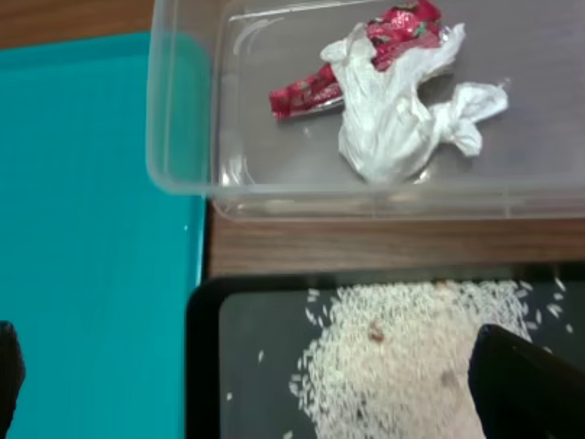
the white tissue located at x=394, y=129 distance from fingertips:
9 in.
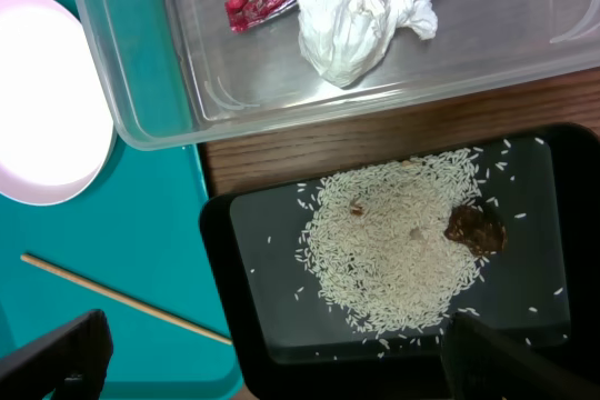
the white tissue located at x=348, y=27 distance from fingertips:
7 in.
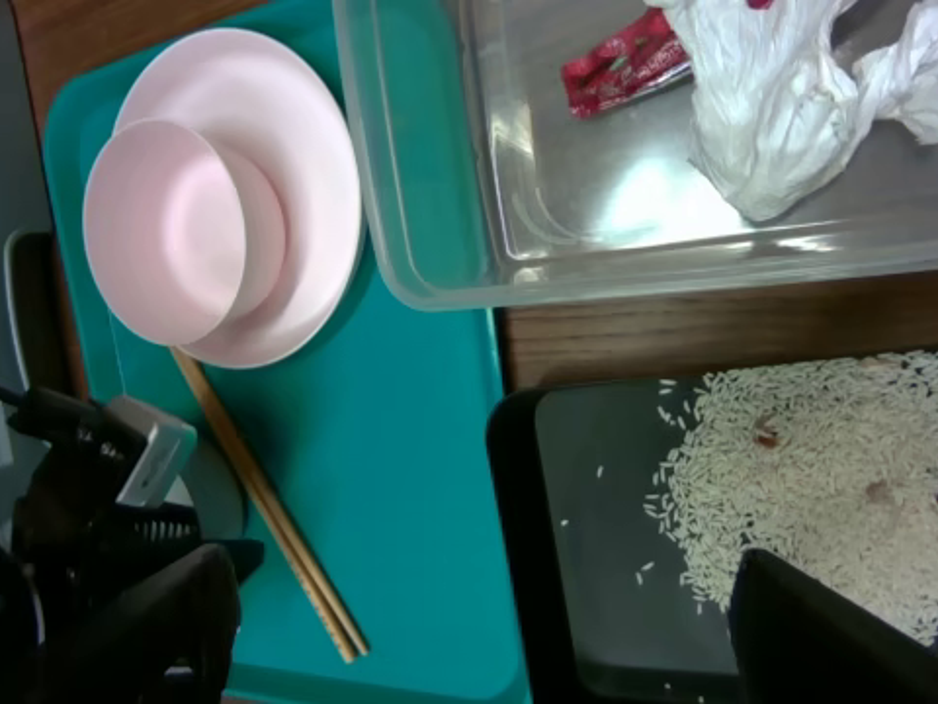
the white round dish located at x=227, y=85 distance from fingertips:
14 in.
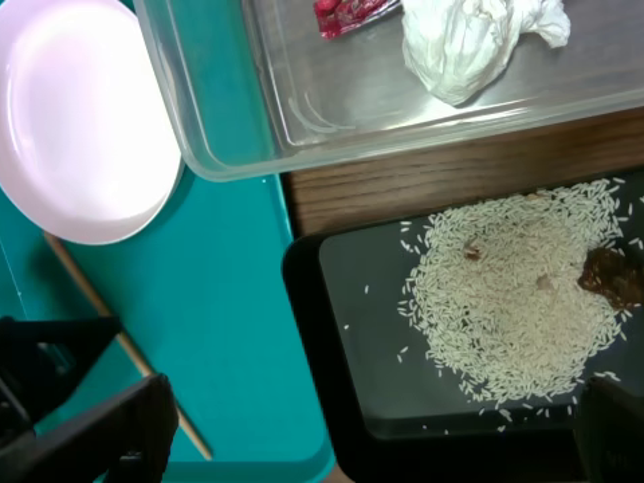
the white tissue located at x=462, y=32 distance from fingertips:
7 in.
